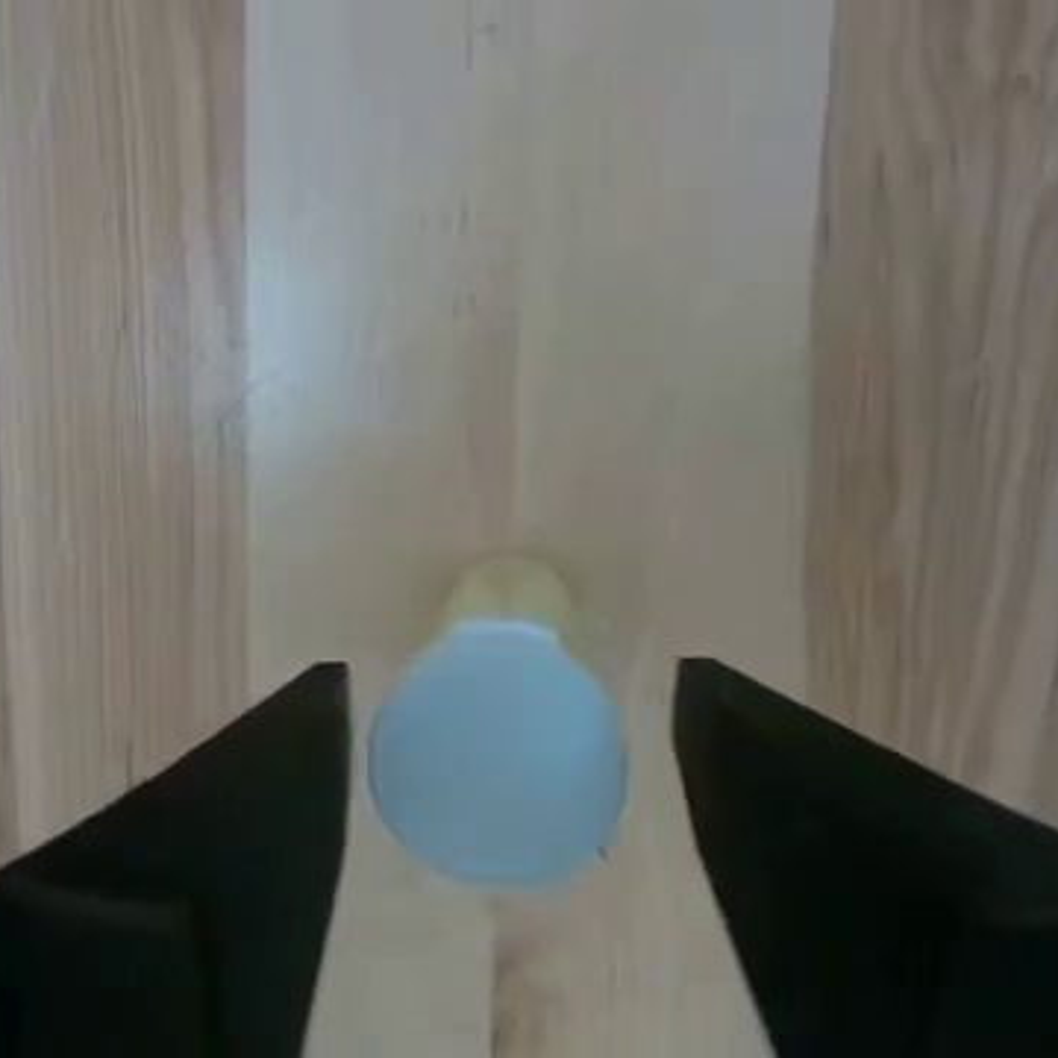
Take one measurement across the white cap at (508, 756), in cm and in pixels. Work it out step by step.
True size ≈ 2.6 cm
Edges: (406, 843), (597, 682)
Size in the image = √((597 − 406)² + (843 − 682)²) = 250 px
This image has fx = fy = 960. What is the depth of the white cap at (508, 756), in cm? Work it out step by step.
Depth = focal length × true size / size in the image = 960 × 2.6 / 250 = 10.0 cm
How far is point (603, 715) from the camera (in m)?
0.099
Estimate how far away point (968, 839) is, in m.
0.063
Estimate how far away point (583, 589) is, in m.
0.166
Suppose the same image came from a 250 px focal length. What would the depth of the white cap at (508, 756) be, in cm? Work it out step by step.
Depth = focal length × true size / size in the image = 250 × 2.6 / 250 = 2.6 cm
